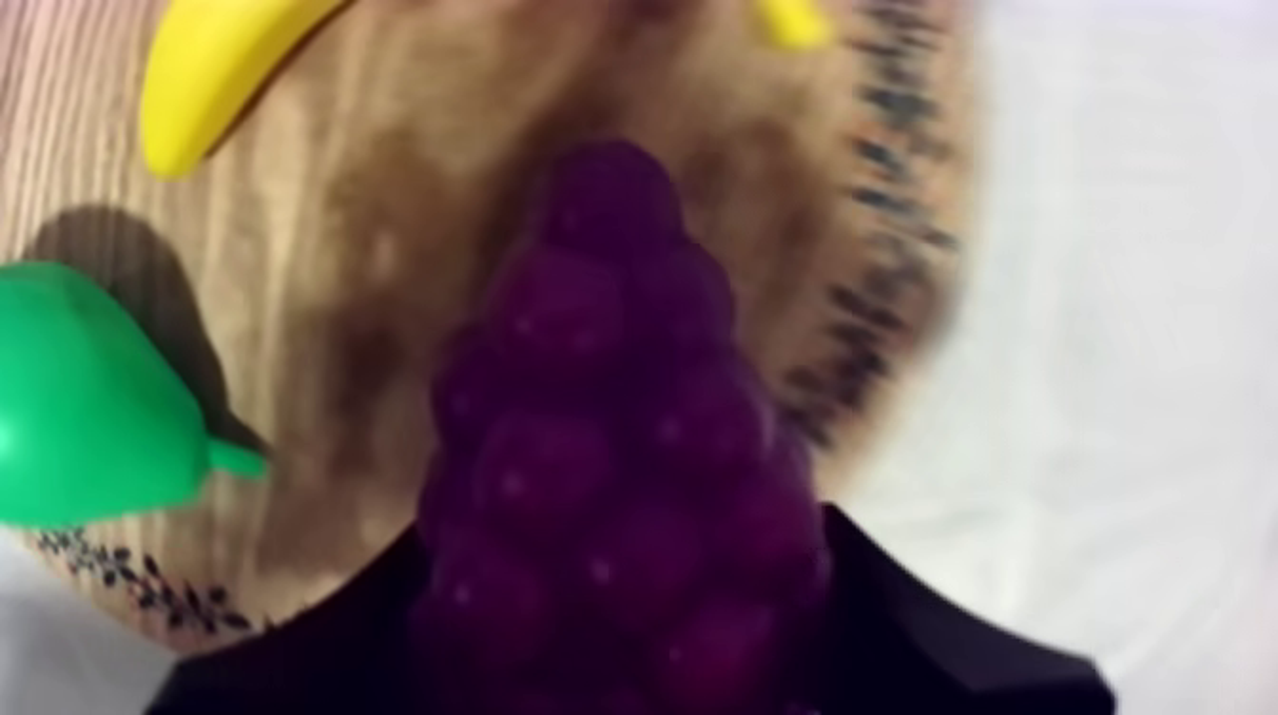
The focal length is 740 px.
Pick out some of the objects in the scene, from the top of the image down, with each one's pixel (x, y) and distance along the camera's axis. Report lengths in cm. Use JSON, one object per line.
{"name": "yellow toy banana", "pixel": [208, 59], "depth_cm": 11.3}
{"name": "round wooden board", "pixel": [307, 282], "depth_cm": 15.9}
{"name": "green toy pear", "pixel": [96, 423], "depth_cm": 12.0}

